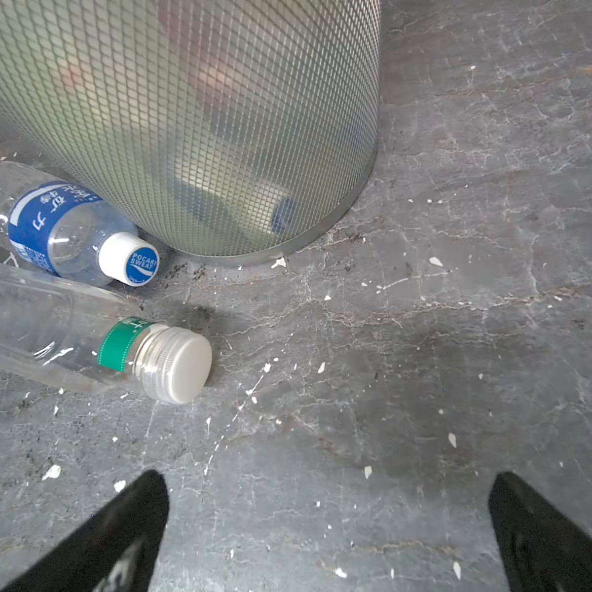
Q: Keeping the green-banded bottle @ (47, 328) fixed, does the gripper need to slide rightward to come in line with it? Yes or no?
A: no
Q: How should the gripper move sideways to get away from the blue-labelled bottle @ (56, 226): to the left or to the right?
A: right
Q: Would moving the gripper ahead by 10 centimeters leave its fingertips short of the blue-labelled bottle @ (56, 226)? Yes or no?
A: yes
